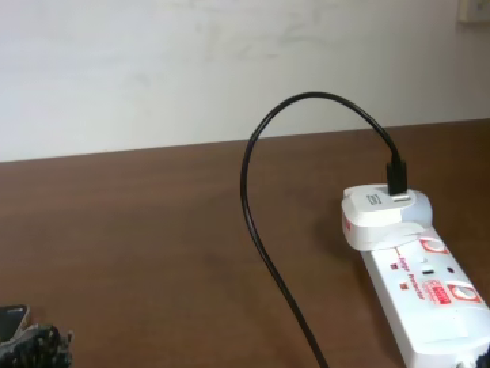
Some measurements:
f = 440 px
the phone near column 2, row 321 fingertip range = 324 millimetres.
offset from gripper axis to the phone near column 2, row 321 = Left: 211 millimetres / down: 159 millimetres.
